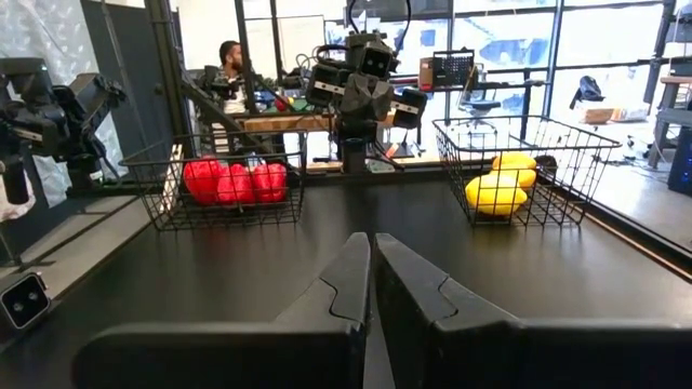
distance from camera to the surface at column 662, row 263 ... 0.42 m.
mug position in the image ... No mug visible.
